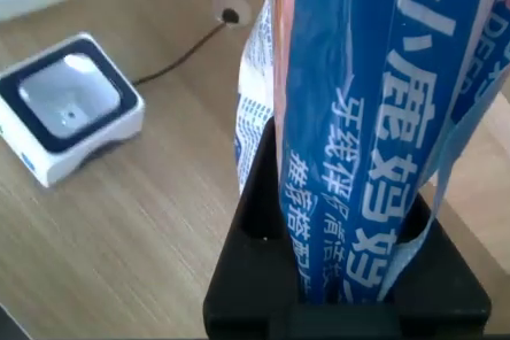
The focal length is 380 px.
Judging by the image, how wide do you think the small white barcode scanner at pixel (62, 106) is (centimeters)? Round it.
Probably around 12 cm.

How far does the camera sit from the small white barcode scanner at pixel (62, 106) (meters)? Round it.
Looks like 0.33 m.

